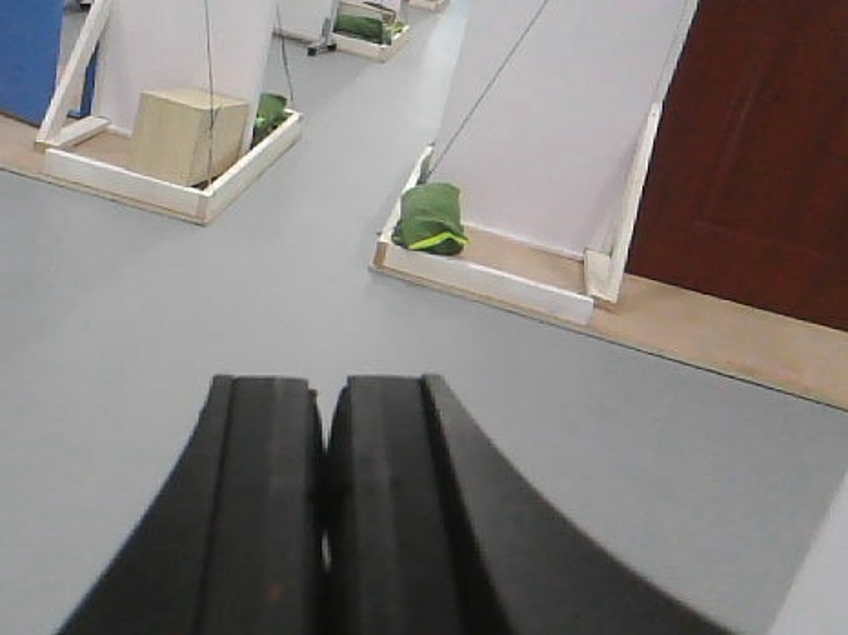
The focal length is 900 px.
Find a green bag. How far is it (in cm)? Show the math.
Pixel: (430, 228)
Edge pixels: (401, 213), (459, 221)
Span in pixels = √((459 - 401)² + (221 - 213)²) = 59 px
Physical span ≈ 17.3 cm
Distance = focal length · physical span / span in pixels = 900 · 17.3 / 59 = 263.9 cm
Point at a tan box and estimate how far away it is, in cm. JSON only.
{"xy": [171, 130], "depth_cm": 269.9}
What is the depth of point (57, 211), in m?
2.577
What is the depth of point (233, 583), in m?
0.074
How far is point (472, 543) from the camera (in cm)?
7.7
